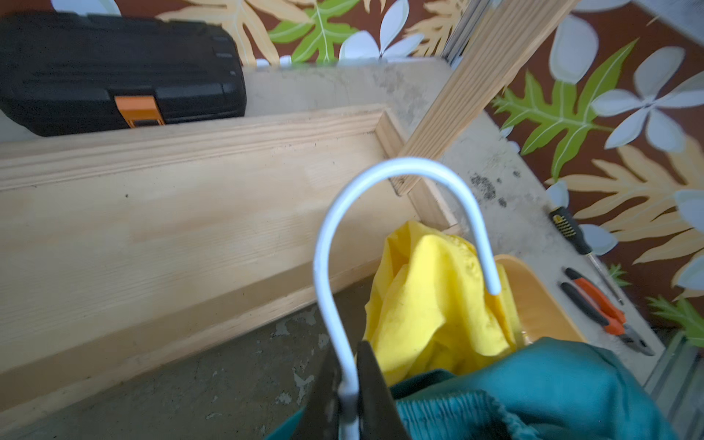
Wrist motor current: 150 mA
1. Is the point at (x=588, y=195) farther from the camera than the point at (x=424, y=219), or is it the other way around?
The point at (x=588, y=195).
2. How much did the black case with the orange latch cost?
Can't tell from the photo.
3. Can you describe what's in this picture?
A pale hooked rod rises in front of a light wooden frame, with yellow and teal fabric, a black case and some hand tools nearby, and leafy floral patterns behind.
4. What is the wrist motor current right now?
150 mA.
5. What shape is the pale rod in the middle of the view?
Curved like a hook.
